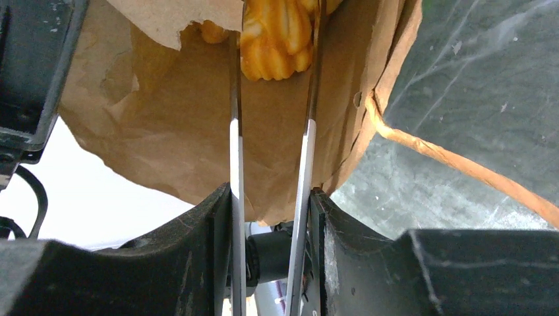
Query: Along the gripper's pointing direction, how far is the fingertip plane from the brown paper @ <144, 106>? Measure in inches.
Result: 2.8 in.
Query: Can you confirm the brown paper @ <144, 106> lies to the right of the end effector? Yes or no?
Result: No.
